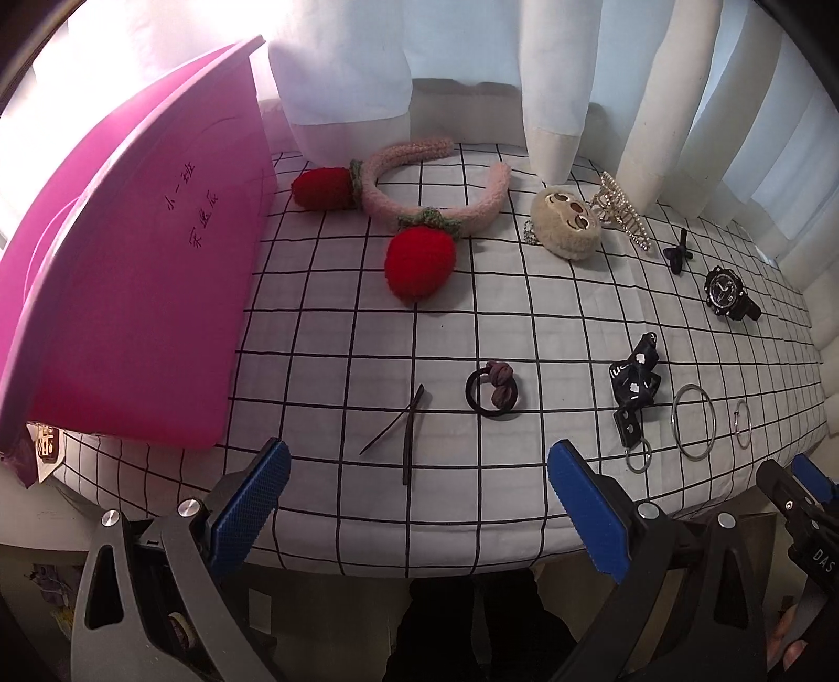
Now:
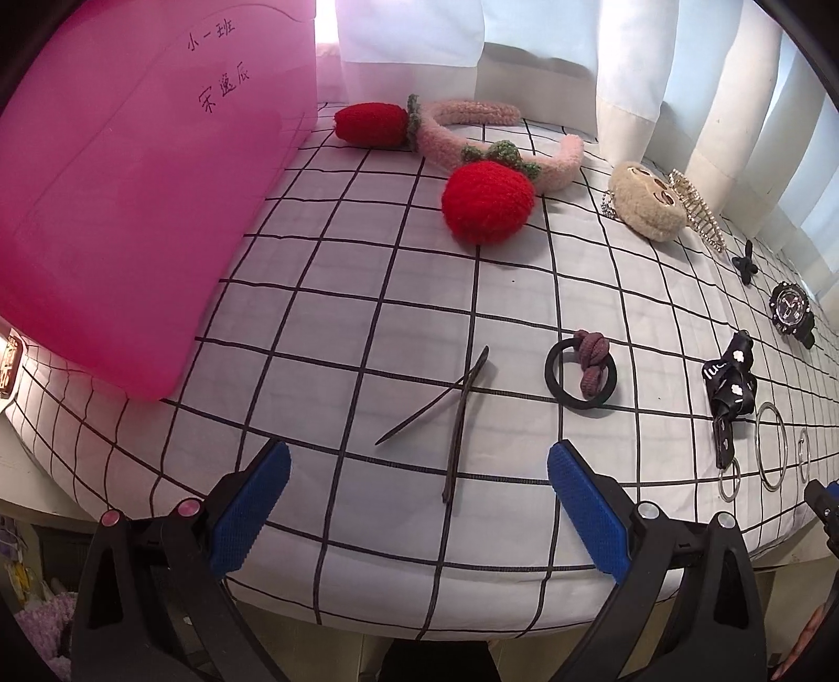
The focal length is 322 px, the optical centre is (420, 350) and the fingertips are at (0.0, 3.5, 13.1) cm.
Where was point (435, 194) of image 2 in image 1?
[381, 255]
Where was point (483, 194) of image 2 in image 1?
[413, 263]
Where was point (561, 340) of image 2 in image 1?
[478, 368]
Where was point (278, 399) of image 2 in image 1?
[295, 434]
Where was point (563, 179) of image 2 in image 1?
[486, 220]
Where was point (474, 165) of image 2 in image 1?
[406, 233]
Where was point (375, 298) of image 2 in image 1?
[346, 355]
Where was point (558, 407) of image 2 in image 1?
[477, 417]
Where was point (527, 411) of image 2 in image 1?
[455, 421]
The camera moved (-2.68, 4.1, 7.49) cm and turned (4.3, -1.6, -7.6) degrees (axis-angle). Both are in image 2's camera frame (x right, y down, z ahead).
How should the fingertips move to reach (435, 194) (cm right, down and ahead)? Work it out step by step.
Same point in image 1: (381, 255)
Lens distortion: too large to triangulate
Estimated depth: about 20.3 cm
Right of the camera: about 1.1 cm
Down from the camera: about -10.7 cm
From the fingertips = (right, down, depth) - fingertips = (1.1, -10.7, 20.3) - (0.0, 3.5, 13.1) = (1.1, -14.2, 7.2) cm
If I closed now, would that point be between the fingertips? no
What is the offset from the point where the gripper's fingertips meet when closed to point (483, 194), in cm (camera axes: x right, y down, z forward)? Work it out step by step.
Same point in image 1: (413, 263)
Lens distortion: too large to triangulate
Estimated depth: about 15.5 cm
Right of the camera: about 3.4 cm
Down from the camera: about -8.3 cm
From the fingertips = (right, down, depth) - fingertips = (3.4, -8.3, 15.5) - (0.0, 3.5, 13.1) = (3.4, -11.8, 2.4) cm
If I closed now, would that point be between the fingertips? no
